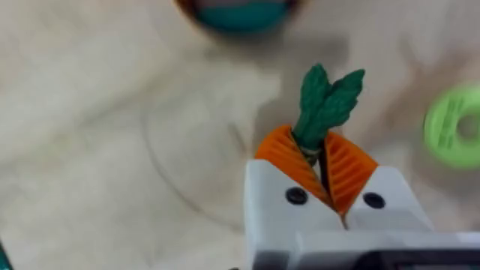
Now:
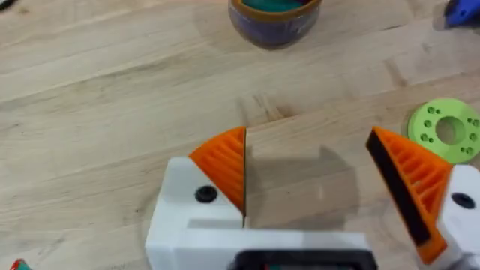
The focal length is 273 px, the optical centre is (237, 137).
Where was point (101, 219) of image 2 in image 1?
out of view
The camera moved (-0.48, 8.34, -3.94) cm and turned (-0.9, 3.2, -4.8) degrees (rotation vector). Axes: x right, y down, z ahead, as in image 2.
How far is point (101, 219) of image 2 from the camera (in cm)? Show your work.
Match in image 1: out of view, so can't triangulate
Estimated depth ≈ 28.4 cm
